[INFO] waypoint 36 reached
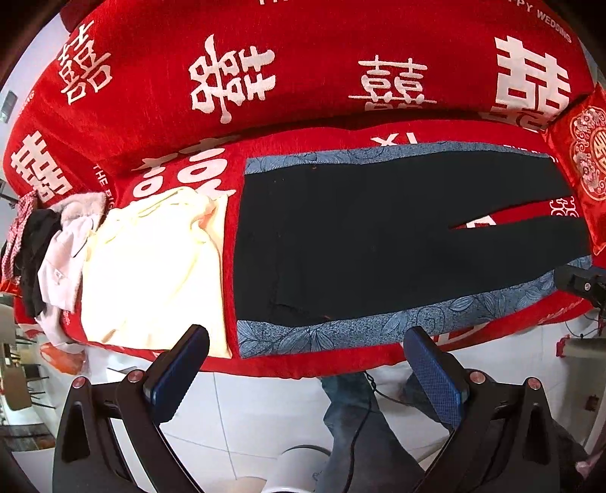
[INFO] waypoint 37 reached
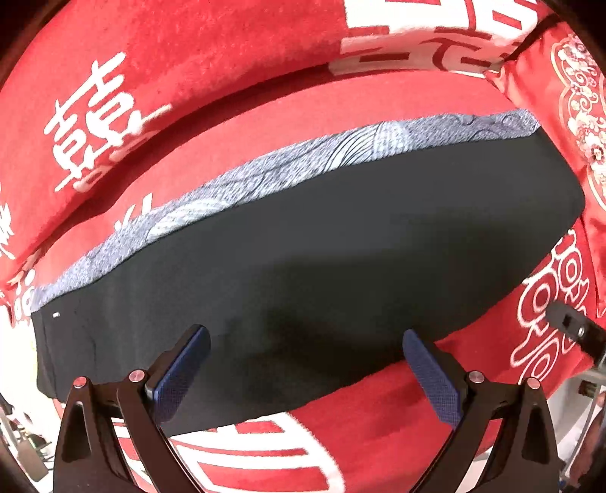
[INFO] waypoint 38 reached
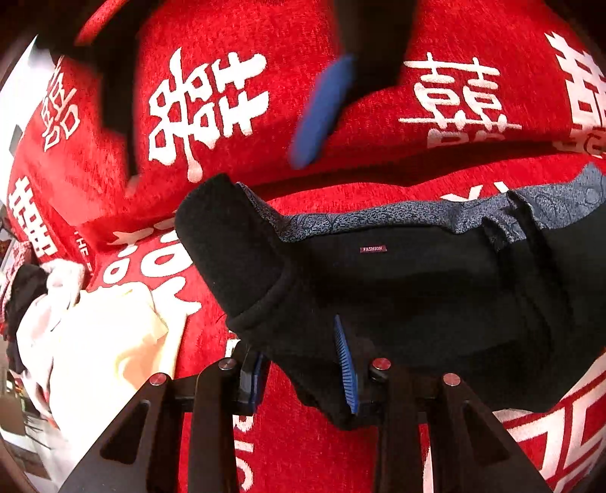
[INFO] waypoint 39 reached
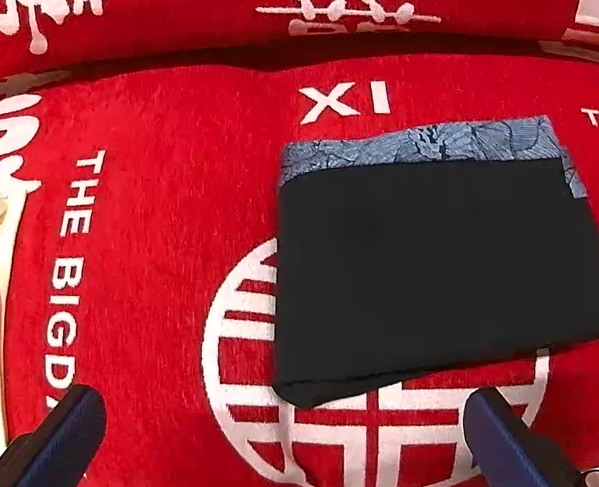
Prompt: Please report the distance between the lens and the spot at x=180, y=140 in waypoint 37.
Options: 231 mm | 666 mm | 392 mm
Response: 231 mm

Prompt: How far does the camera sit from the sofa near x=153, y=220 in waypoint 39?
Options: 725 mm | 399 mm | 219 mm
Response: 399 mm

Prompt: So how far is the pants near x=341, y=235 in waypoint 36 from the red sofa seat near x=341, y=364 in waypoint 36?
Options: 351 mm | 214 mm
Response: 214 mm

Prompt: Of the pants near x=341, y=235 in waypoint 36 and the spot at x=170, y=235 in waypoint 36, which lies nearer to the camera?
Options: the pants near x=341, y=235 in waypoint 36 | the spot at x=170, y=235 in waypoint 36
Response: the pants near x=341, y=235 in waypoint 36

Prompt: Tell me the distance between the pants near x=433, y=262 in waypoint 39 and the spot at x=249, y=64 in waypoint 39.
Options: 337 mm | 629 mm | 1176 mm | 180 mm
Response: 337 mm

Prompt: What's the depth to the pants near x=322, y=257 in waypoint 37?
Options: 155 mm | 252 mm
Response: 155 mm

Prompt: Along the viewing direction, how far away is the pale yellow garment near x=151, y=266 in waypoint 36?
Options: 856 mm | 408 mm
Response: 408 mm

